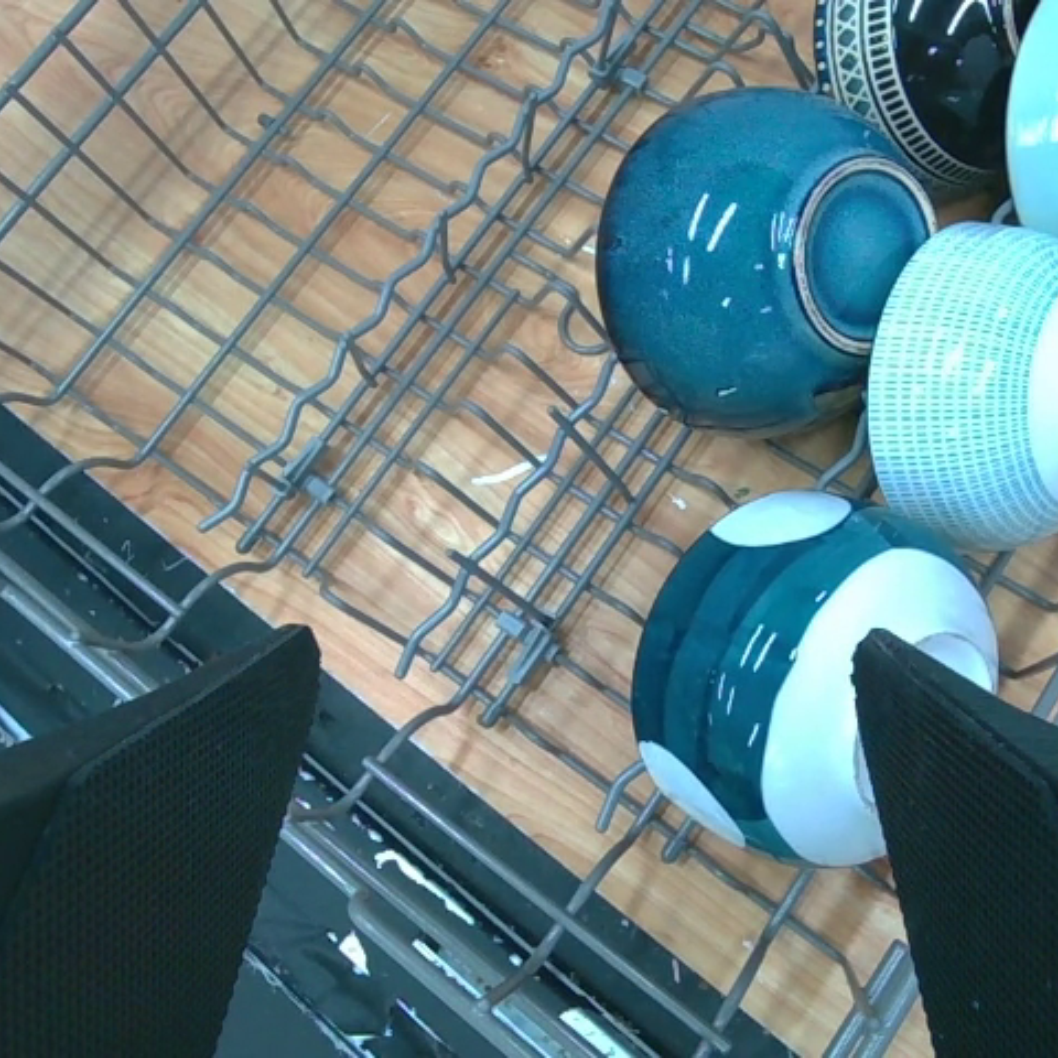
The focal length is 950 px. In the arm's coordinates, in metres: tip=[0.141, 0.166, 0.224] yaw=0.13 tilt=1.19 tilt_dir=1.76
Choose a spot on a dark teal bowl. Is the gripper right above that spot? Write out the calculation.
Dark teal bowl: pixel (768, 210)
Where the gripper would land: (669, 729)
Error right in the image ~ 0.034 m
Error up in the image ~ 0.148 m
Image right, in the arm's axes = (cos(yaw), sin(yaw)) = (cos(0.13), sin(0.13)) = (0.992, 0.130)
Image up, in the arm's axes = (-sin(yaw), cos(yaw)) = (-0.130, 0.992)
Move = error right * image right + error up * image up = 0.034 * (0.992, 0.130) + 0.148 * (-0.130, 0.992) = (0.014, 0.151) m
Target = tip + move = (0.141, 0.166) + (0.014, 0.151) = (0.155, 0.317) m
Length of the move = sqrt(0.014**2 + 0.151**2) = 0.152 m
Lined up (within 0.02 m)? 0.152 >= 0.02, so no
